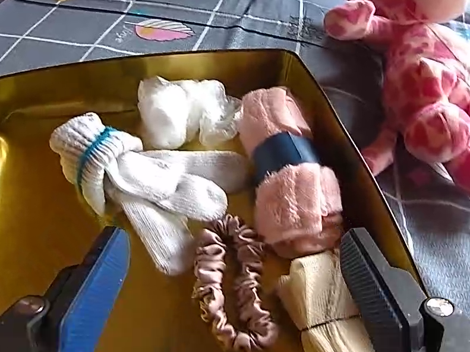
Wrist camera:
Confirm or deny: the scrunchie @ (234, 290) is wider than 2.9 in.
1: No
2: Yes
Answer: 1
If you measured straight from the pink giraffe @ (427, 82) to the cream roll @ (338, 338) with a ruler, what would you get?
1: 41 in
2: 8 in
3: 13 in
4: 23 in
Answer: 2
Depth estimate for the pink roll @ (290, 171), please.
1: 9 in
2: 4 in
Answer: 1
